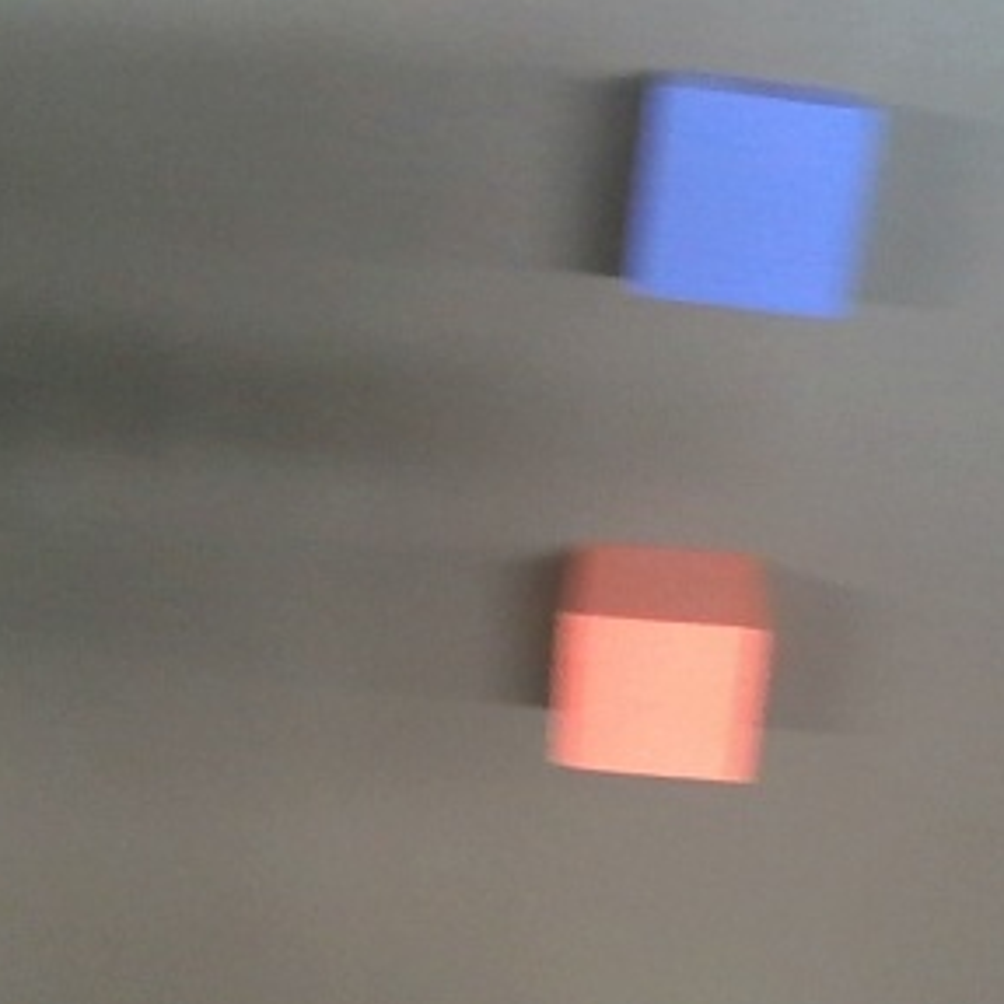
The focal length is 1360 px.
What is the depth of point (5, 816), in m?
0.56
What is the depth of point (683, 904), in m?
0.56
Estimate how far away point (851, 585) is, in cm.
49.7
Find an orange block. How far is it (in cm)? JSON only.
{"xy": [662, 624], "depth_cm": 44.1}
